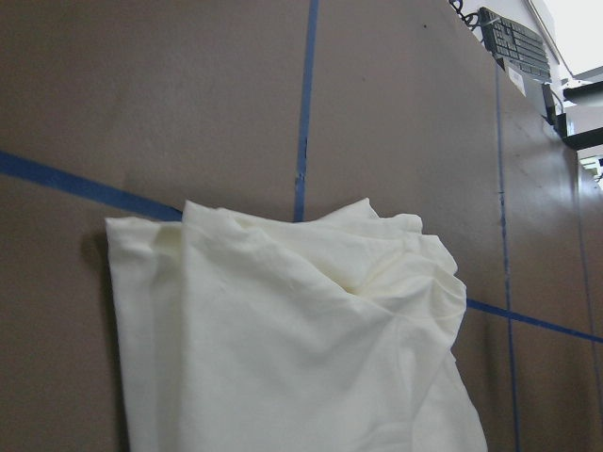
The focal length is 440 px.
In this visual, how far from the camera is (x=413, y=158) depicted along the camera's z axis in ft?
1.55

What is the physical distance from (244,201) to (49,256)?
0.13m

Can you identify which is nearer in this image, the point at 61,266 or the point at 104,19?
the point at 61,266

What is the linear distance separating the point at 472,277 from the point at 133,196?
0.42 m

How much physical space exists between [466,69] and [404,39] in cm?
16.3

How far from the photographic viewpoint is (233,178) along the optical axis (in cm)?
29.8

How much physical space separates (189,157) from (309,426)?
18.9cm

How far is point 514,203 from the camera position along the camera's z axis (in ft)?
2.18

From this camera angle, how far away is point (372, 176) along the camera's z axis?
0.42 metres

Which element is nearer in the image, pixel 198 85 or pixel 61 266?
pixel 61 266

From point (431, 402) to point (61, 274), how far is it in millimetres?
346

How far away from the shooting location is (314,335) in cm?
29.2

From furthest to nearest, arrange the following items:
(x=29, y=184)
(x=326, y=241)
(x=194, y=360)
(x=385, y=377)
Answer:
(x=385, y=377), (x=326, y=241), (x=194, y=360), (x=29, y=184)

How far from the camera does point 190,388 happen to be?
0.23 m

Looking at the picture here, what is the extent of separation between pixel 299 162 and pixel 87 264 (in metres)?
0.18

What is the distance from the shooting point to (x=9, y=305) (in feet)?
0.65

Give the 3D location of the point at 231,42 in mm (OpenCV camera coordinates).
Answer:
(-51, -133, 314)

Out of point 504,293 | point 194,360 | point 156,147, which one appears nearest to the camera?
point 194,360

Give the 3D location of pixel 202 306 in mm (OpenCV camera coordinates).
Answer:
(-56, 43, 244)

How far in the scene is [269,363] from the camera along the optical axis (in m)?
0.27

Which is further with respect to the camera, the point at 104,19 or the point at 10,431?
the point at 104,19

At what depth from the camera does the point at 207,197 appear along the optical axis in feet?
0.92

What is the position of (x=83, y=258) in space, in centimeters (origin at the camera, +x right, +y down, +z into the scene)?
(-11.0, 1.5, 22.1)
